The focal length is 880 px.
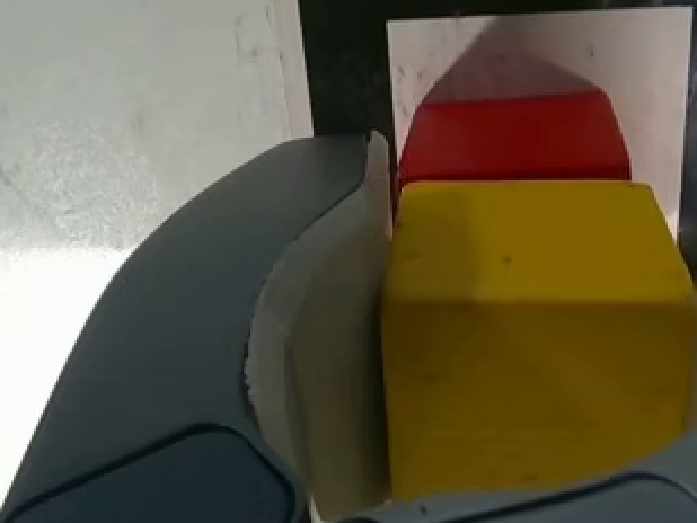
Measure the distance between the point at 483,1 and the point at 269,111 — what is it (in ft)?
0.171

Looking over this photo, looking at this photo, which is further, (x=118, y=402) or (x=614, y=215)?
(x=614, y=215)

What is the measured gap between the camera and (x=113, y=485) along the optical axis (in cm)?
7.2

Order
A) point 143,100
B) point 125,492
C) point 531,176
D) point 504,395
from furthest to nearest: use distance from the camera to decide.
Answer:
point 143,100
point 531,176
point 504,395
point 125,492

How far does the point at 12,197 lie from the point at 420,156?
0.109m

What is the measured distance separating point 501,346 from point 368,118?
0.092m

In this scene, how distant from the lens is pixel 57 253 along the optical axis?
0.724 feet

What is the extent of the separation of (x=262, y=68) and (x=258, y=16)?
1.1 centimetres

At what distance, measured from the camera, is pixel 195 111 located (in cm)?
19.7

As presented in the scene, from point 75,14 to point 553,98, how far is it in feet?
0.341

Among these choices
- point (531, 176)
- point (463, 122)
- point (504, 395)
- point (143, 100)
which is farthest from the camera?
point (143, 100)

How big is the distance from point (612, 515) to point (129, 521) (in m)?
0.036

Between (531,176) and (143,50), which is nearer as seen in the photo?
(531,176)

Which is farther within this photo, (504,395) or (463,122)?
(463,122)

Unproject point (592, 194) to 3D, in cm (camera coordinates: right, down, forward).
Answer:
(3.6, -1.0, 12.9)

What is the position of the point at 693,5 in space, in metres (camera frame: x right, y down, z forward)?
(0.068, -0.051, 0.169)

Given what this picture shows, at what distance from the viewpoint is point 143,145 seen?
0.666 feet

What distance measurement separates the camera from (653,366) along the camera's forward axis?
4.25 inches

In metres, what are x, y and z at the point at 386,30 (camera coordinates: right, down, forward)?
(0.008, -0.048, 0.182)

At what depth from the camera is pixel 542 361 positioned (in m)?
0.110

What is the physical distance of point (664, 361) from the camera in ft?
0.352

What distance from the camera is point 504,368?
4.37 inches

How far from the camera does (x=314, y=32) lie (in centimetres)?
18.4
